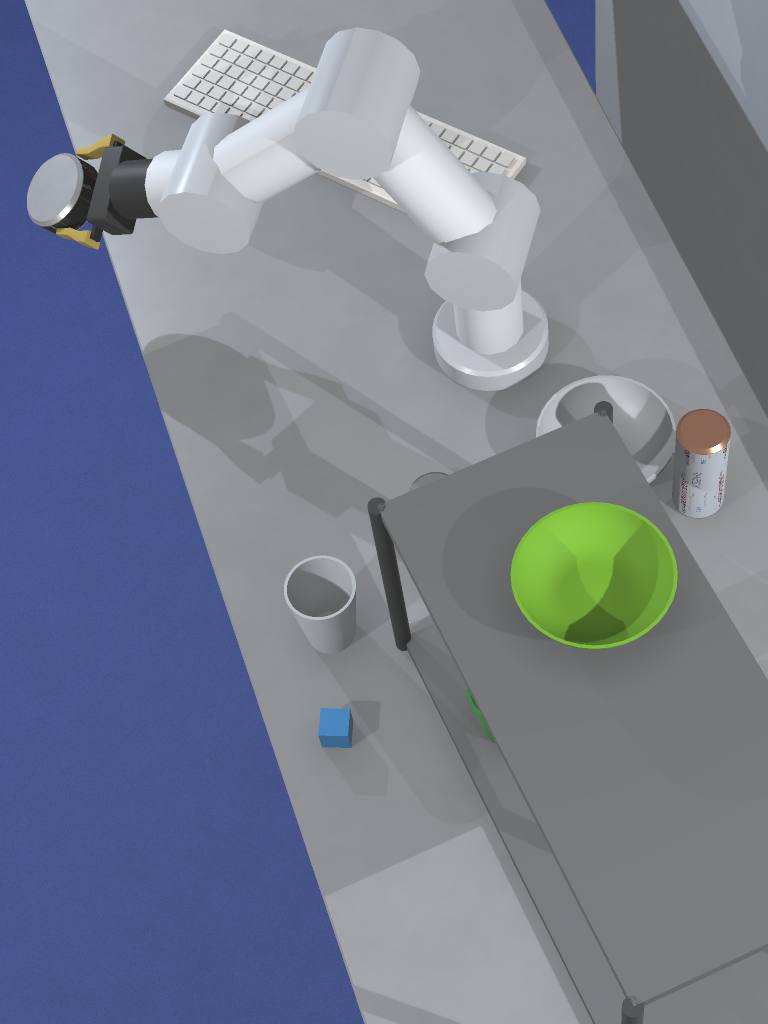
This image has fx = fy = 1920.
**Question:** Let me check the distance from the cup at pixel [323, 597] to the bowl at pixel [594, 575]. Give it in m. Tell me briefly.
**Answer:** Approximately 0.39 meters.

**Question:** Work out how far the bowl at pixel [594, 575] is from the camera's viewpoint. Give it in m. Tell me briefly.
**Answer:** Depth: 1.65 meters.

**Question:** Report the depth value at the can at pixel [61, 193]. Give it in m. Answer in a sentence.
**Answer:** The can at pixel [61, 193] sits about 2.07 meters away.

